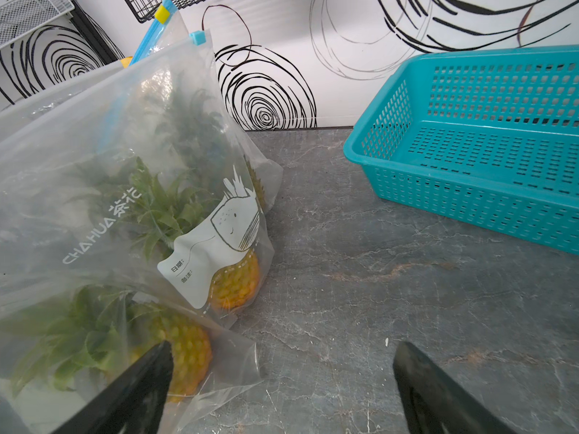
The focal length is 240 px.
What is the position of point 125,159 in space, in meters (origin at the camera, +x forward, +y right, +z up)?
(0.202, -0.140, 0.046)

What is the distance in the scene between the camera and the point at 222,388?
31.3 cm

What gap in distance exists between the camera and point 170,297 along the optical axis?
0.792 feet

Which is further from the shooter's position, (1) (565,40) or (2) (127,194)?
(1) (565,40)

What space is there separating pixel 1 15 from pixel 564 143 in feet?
3.522

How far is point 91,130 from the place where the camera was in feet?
0.601

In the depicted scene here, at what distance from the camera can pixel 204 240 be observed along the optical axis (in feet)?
0.829

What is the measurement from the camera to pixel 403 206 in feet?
1.277

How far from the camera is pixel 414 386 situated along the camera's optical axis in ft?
0.274

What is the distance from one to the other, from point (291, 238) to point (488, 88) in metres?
0.386

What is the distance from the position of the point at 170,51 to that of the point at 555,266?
456mm

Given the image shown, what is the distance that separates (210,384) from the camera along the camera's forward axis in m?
0.320

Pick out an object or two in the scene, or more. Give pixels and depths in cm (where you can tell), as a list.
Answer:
- clear zip-top bag (56, 300)
- yellow pineapple (184, 350): 26.9 cm

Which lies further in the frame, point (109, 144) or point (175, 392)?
point (175, 392)

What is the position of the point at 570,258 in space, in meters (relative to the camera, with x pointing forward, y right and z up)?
(0.284, 0.320, -0.043)

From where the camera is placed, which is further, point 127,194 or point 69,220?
point 127,194

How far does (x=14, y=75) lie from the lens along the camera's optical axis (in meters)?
0.549

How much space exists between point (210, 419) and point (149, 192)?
26.8 centimetres
